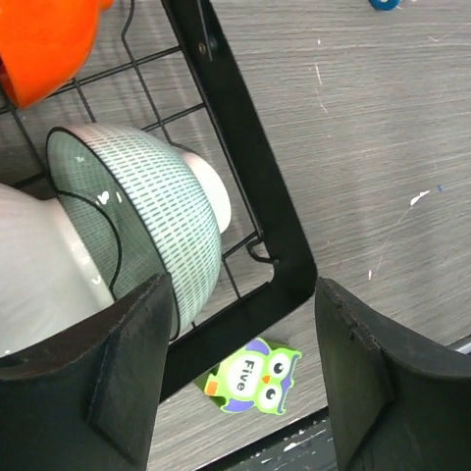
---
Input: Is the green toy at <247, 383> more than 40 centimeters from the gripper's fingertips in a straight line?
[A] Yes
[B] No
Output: [B]
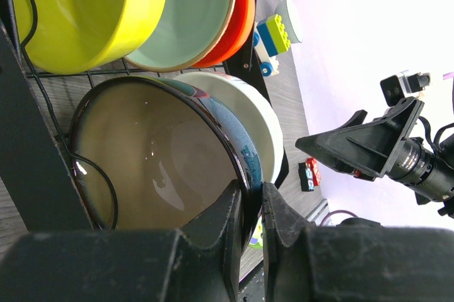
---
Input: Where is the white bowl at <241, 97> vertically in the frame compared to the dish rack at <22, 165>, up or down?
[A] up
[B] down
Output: [A]
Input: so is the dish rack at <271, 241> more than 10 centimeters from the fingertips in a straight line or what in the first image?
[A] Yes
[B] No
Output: [A]
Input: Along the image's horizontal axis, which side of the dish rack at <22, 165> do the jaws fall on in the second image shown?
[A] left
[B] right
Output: [B]
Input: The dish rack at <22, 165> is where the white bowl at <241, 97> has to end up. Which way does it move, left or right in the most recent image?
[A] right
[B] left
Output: [B]
